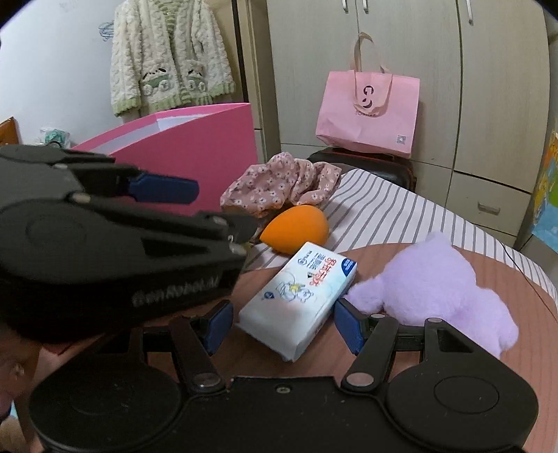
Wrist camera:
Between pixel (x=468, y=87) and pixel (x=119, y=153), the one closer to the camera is pixel (x=119, y=153).
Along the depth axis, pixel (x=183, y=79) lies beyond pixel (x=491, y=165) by 0.229 m.
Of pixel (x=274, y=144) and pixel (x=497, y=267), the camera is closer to pixel (x=497, y=267).
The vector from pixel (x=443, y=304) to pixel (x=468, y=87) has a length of 0.843 m.
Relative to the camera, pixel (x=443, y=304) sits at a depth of 0.127 m.
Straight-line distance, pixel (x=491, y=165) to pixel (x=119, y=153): 0.988 m.
